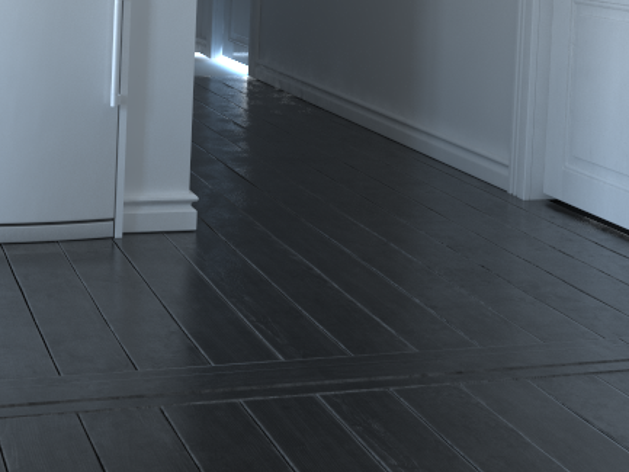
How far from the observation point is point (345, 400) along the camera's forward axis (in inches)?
114

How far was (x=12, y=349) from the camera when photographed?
3069 mm

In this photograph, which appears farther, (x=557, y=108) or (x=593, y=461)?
(x=557, y=108)

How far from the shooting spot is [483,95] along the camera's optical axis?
5.22 metres

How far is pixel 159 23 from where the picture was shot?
13.2 ft

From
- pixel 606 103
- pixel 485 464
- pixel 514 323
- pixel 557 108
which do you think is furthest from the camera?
pixel 557 108

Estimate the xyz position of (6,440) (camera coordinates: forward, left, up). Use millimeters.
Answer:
(2587, 599, -390)

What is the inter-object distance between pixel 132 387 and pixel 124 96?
4.35 ft

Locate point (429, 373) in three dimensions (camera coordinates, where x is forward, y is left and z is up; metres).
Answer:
(3.08, -0.26, -0.30)

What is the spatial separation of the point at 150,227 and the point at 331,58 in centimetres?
279

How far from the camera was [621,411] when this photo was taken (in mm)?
2952

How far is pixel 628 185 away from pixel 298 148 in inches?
65.9

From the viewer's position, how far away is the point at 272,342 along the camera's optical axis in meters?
3.24

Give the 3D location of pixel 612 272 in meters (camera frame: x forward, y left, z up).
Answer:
(4.03, -0.89, -0.10)

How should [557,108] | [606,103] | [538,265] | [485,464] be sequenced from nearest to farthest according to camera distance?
[485,464] < [538,265] < [606,103] < [557,108]

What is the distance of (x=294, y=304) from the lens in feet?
11.6

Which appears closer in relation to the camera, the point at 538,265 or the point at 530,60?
the point at 538,265

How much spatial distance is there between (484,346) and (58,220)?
140cm

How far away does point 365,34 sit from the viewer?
6.29 meters

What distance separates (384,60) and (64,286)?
115 inches

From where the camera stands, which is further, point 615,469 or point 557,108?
point 557,108

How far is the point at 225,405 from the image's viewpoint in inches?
111

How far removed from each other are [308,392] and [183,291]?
0.76m
